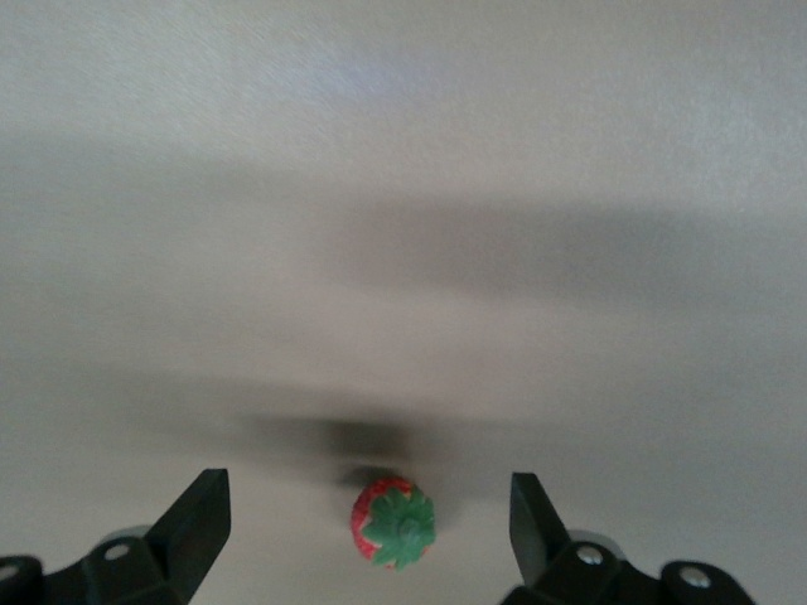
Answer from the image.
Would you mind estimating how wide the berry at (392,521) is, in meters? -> 0.03 meters, roughly.
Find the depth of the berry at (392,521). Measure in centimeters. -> Approximately 17 centimeters.
